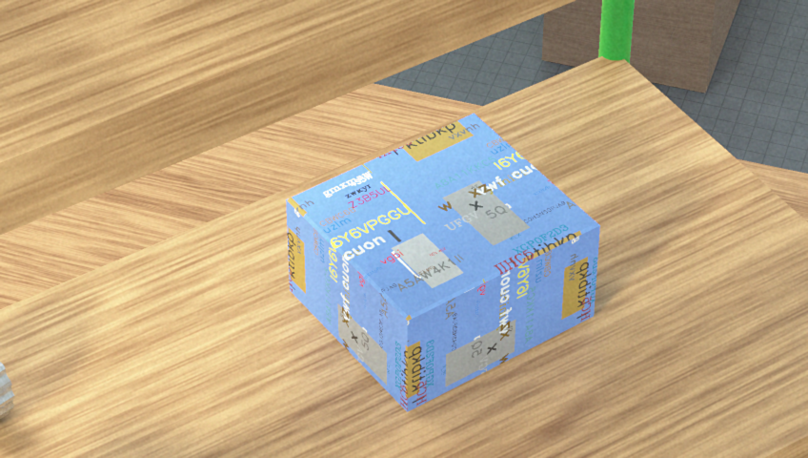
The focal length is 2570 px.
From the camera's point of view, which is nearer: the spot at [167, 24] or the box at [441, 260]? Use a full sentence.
Of the spot at [167, 24] and the box at [441, 260], the shallower in depth is the spot at [167, 24].

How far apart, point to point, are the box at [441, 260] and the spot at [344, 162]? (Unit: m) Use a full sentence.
A string stretched from the box at [441, 260] to the spot at [344, 162] would measure 0.420 meters.

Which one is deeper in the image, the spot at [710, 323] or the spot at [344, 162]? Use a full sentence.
As for the spot at [344, 162] and the spot at [710, 323], the farther away is the spot at [344, 162].

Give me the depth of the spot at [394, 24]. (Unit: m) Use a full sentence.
The estimated depth of the spot at [394, 24] from the camera is 0.510 meters.

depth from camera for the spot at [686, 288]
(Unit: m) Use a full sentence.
Seen from the camera, the spot at [686, 288] lies at a depth of 0.739 meters.

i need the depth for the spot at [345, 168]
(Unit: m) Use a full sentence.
The spot at [345, 168] sits 0.777 meters from the camera.

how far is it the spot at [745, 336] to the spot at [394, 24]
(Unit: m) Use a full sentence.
distance from the spot at [745, 336] to the spot at [394, 24] is roughly 0.246 meters

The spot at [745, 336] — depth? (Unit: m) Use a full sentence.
Seen from the camera, the spot at [745, 336] lies at a depth of 0.724 meters.

